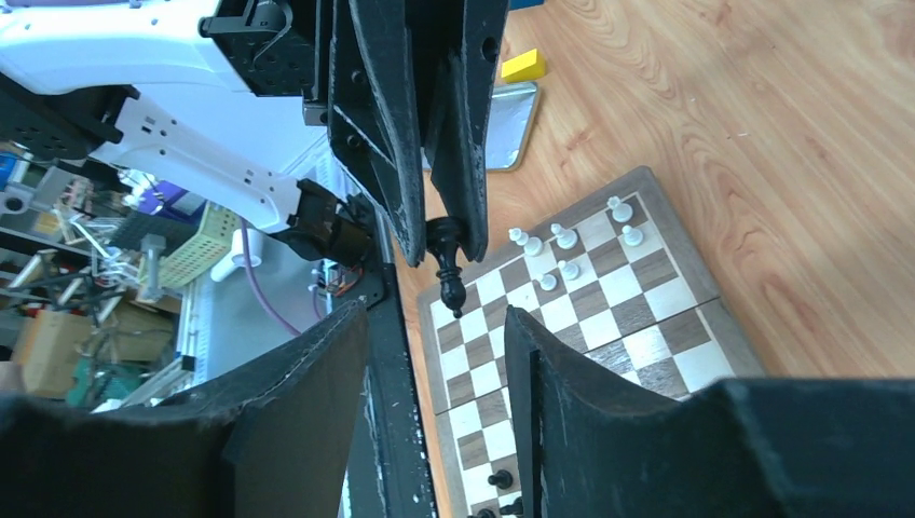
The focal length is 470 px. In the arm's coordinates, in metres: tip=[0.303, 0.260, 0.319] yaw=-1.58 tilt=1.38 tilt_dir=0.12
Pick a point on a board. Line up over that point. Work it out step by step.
Board: pixel (640, 315)
Going straight down, the gripper lands at: (657, 416)
Error right in the image: about 0.006 m, ignoring height (the point only appears left of the landing spot because of the viewpoint)
Error up in the image: about 0.077 m
Image right, in the arm's axes = (cos(yaw), sin(yaw)) = (cos(-1.58), sin(-1.58)) = (-0.009, -1.000)
Image up, in the arm's axes = (-sin(yaw), cos(yaw)) = (1.000, -0.009)
Move = error right * image right + error up * image up = 0.006 * (-0.009, -1.000) + 0.077 * (1.000, -0.009) = (0.077, -0.007) m
Target = tip + move = (0.303, 0.260) + (0.077, -0.007) = (0.380, 0.253) m
Length of the move = sqrt(0.077^2 + (-0.007)^2) = 0.077 m
Lined up before the move (within 0.02 m)? 0.077 >= 0.02, so no
